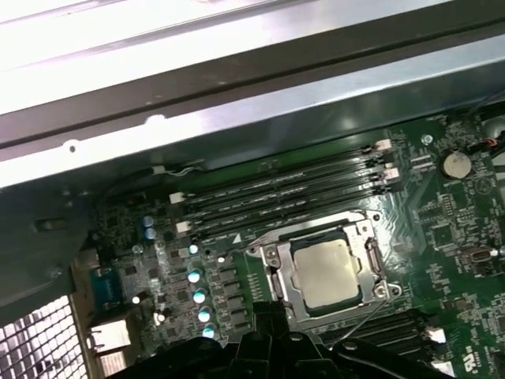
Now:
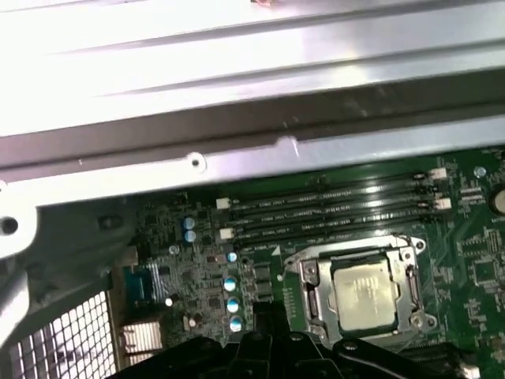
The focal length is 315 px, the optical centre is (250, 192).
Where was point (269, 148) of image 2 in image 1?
[138, 128]
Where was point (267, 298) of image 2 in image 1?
[233, 285]
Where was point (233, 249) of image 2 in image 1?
[192, 241]
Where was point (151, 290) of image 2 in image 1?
[120, 291]
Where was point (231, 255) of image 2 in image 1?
[192, 247]
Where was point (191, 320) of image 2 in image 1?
[160, 315]
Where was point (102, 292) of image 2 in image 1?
[64, 296]
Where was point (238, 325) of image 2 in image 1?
[206, 315]
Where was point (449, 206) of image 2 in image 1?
[397, 175]
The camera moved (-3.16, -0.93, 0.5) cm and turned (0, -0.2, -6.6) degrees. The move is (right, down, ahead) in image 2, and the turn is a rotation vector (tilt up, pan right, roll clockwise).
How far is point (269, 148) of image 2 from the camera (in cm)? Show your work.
Same point in image 1: (138, 128)
Lens distortion: small
With the camera's turn undone = (138, 128) rotated by (0, 0.2, 6.6) degrees = (147, 116)
Disparity in x = 147 - 269 = -122 px
Pixels from centre = 147 - 250 = -103 px
Depth = (focal length * move right - pixels from centre * move ahead) / disparity = (315 * (-3.16) - (-103) * 0.5) / (-122) = (-995.4 - (-51.5)) / (-122) = -943.9 / (-122) = 7.7 cm
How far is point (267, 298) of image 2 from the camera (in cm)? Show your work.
Same point in image 1: (233, 285)
Lens distortion: small
With the camera's turn undone = (233, 285) rotated by (0, 0.2, 6.6) degrees = (224, 282)
Disparity in x = 224 - 267 = -43 px
Pixels from centre = 224 - 250 = -26 px
Depth = (focal length * move right - pixels from centre * move ahead) / disparity = (315 * (-3.16) - (-26) * 0.5) / (-43) = (-995.4 - (-13)) / (-43) = -982.4 / (-43) = 22.8 cm
